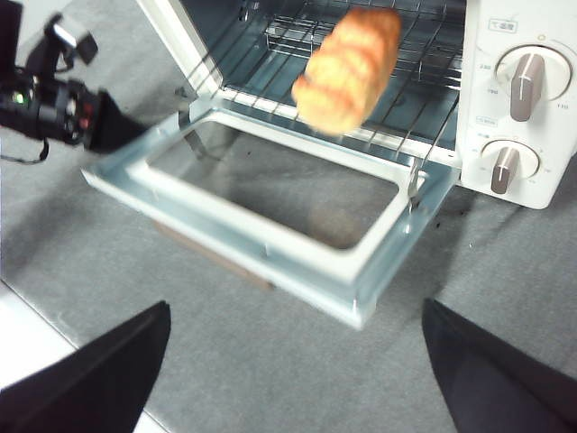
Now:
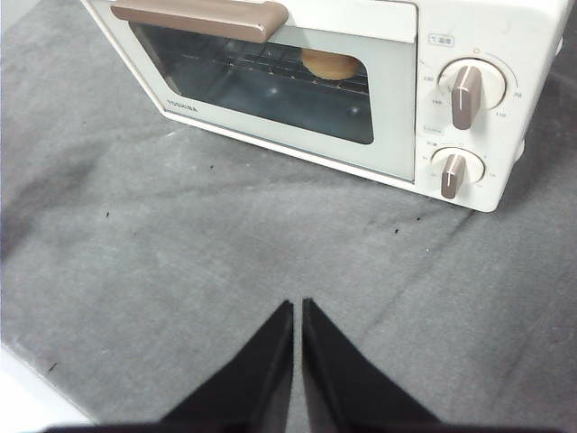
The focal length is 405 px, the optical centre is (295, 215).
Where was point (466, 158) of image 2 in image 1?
[520, 151]
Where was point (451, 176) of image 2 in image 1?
[503, 170]
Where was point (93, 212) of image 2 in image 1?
hidden
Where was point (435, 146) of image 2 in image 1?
[486, 138]
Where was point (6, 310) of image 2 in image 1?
[50, 287]
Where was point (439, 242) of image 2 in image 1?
[483, 238]
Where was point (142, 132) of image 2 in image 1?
hidden
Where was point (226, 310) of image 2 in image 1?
[261, 297]
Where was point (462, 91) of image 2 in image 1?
[523, 80]
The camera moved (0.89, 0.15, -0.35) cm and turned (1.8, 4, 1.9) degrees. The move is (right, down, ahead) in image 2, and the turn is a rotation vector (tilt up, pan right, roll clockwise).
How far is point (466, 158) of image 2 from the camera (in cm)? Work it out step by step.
Match in image 1: (520, 151)
Lens distortion: small
Corrected for the turn = (520, 151) rotated by (-1.8, -4, -1.9) degrees = (481, 159)
Disparity in x = 481 - 466 = 15 px
Pixels from centre = 481 - 295 = 186 px
Depth = (focal length × move right - pixels from centre × move ahead) / disparity = (405 × 0.89 - 186 × (-0.35)) / 15 = (360.45 - (-65.1)) / 15 = 425.55 / 15 = 28.4 cm
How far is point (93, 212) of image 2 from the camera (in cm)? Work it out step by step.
Match in image 1: hidden, so can't triangulate
Depth ≈ 46.1 cm
